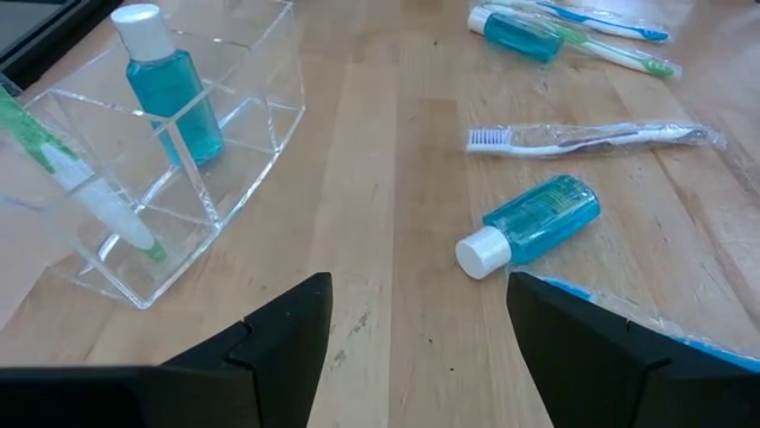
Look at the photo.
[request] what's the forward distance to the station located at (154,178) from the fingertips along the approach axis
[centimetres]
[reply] 14.6
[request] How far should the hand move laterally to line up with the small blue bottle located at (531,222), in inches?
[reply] 2.8 right
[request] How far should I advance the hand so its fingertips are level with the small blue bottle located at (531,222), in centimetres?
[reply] 10.0
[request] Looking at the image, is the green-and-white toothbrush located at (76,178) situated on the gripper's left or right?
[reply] left
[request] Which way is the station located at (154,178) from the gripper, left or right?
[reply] left
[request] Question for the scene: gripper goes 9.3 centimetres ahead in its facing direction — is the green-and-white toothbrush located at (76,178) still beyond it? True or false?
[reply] False
